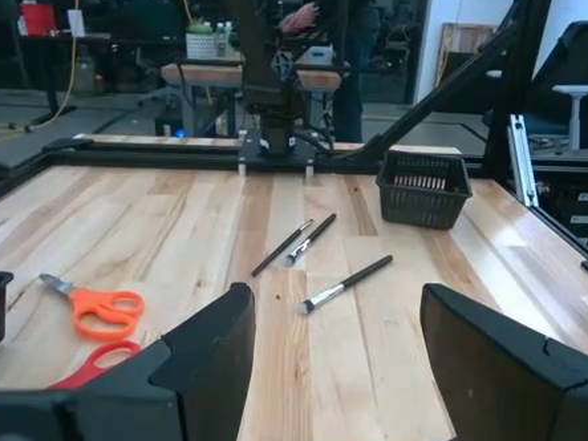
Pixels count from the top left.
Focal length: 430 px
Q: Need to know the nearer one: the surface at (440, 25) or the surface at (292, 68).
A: the surface at (292, 68)
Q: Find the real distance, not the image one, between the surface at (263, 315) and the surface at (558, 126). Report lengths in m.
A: 2.71 metres
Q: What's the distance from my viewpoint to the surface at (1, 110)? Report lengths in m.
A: 4.08 metres
